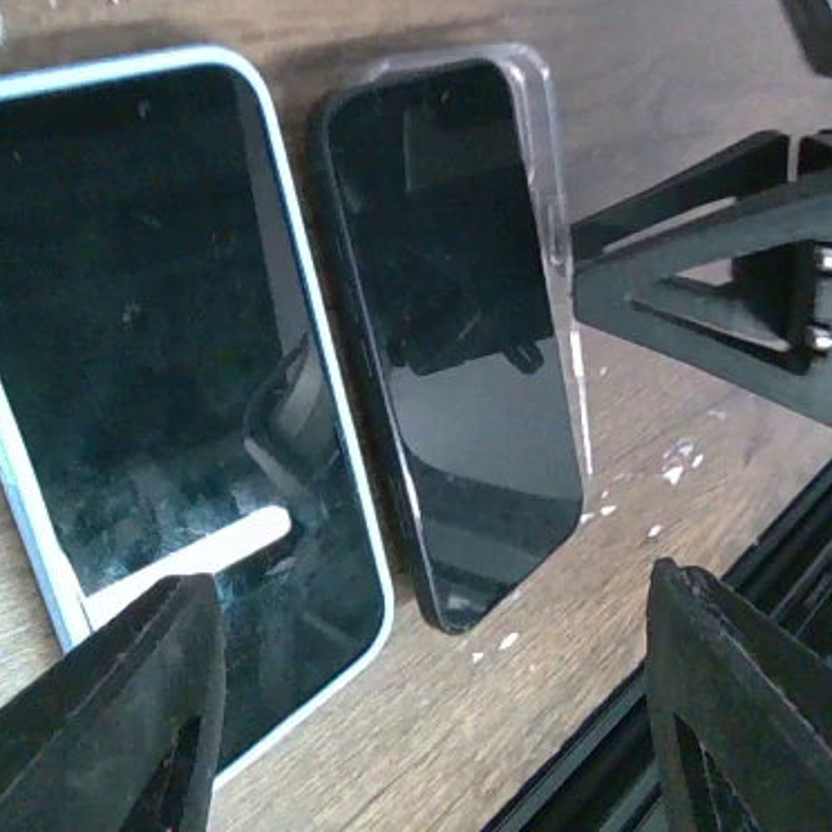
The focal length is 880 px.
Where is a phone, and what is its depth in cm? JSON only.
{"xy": [104, 215], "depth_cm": 16.7}
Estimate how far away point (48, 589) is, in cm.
16.4
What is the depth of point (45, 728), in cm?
6.2
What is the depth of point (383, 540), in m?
0.239
